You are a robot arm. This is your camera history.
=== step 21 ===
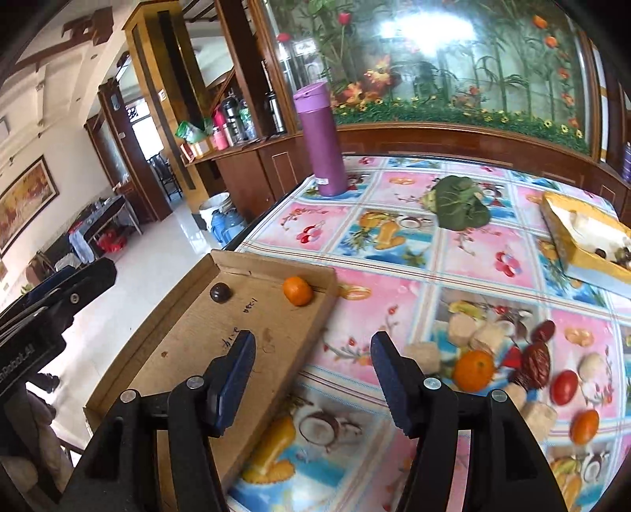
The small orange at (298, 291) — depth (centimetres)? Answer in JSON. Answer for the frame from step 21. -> {"value_cm": 25.2}
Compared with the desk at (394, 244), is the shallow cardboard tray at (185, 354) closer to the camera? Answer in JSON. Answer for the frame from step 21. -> {"value": true}
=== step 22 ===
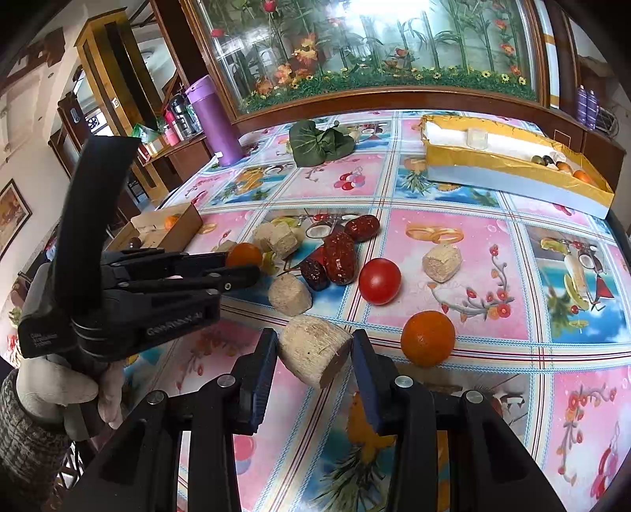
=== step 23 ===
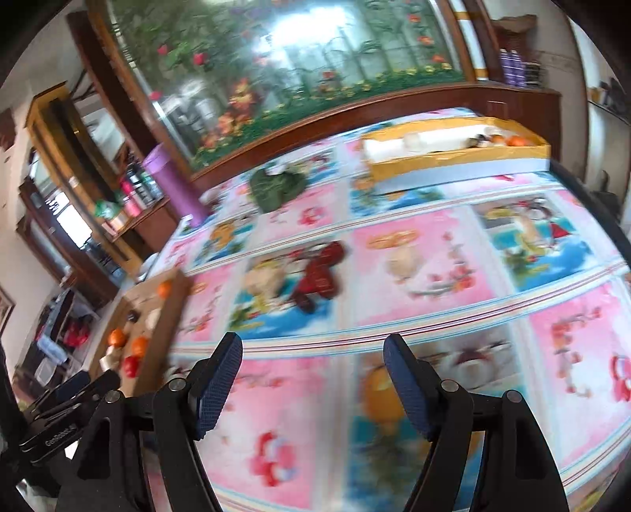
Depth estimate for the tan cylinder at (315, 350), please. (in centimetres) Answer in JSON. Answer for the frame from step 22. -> {"value_cm": 10.2}
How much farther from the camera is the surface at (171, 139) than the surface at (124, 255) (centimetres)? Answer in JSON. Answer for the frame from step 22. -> {"value_cm": 126.0}
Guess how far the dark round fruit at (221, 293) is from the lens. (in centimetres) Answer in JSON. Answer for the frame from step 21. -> {"value_cm": 29.0}
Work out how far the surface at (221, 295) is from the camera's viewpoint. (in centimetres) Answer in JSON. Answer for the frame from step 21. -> {"value_cm": 29.0}
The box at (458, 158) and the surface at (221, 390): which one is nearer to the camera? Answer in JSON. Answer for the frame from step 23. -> {"value": "surface at (221, 390)"}
